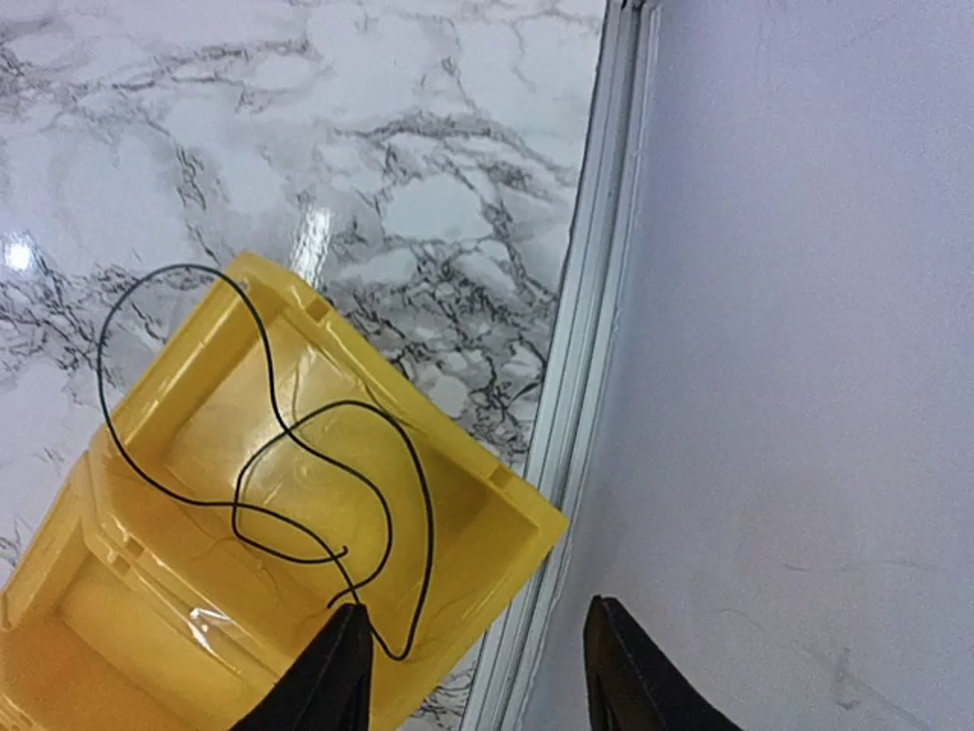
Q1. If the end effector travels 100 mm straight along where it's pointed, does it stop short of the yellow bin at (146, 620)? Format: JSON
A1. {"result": false}

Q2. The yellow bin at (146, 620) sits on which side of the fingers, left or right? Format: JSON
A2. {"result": "left"}

